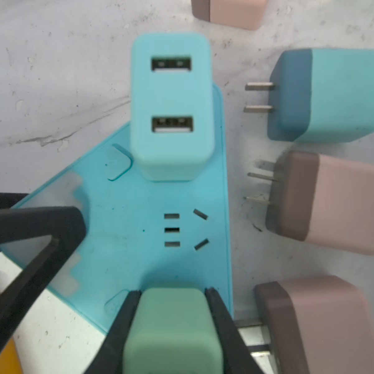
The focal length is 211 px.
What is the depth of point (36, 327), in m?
0.151
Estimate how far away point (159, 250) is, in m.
0.101
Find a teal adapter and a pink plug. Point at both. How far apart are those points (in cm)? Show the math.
Teal adapter: pixel (171, 104), depth: about 6.3 cm
Pink plug: pixel (328, 200), depth: about 9.9 cm
Gap in the image plane: about 8.0 cm
Depth gap = 9.9 - 6.3 = 3.6 cm
Straight-line distance = sqrt(gap in the image plane^2 + depth gap^2) = sqrt(8.0^2 + 3.6^2) = 8.8 cm
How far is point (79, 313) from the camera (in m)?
0.100
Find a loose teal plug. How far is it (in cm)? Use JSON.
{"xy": [325, 97], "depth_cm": 10.3}
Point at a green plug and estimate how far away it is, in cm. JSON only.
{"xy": [172, 326], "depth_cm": 6.2}
